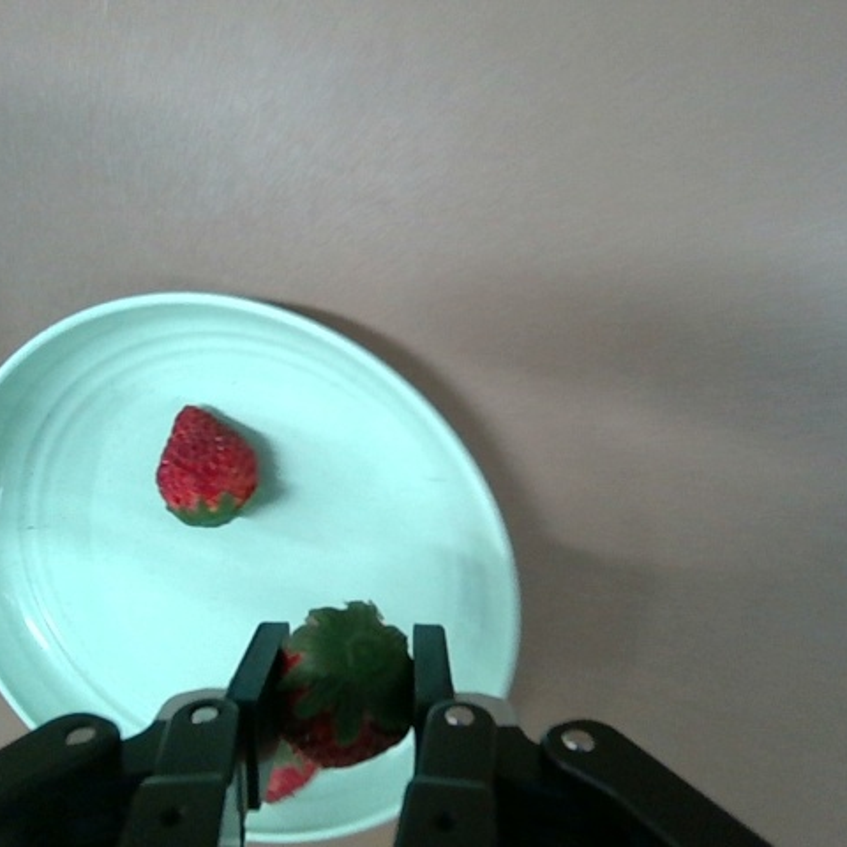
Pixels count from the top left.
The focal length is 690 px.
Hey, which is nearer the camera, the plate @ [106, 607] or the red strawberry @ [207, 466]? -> The red strawberry.
